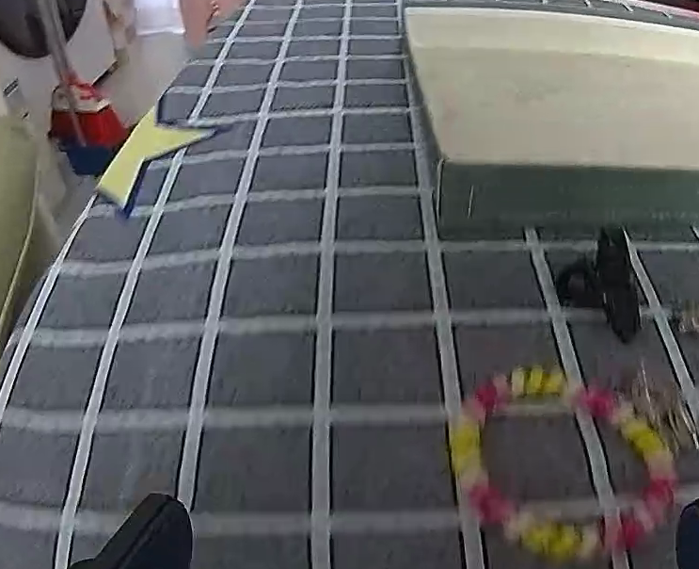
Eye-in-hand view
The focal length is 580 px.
depth of the surface at (559,98) (cm) ... 31.9
d(the grey grid-patterned tablecloth located at (275,367), the shallow rectangular tray located at (660,203)) (cm) ... 17.7
the grey grid-patterned tablecloth located at (275,367) distance from lens (cm) ... 20.0
depth excess of the surface at (353,81) over the shallow rectangular tray located at (660,203) (cm) ... 12.2
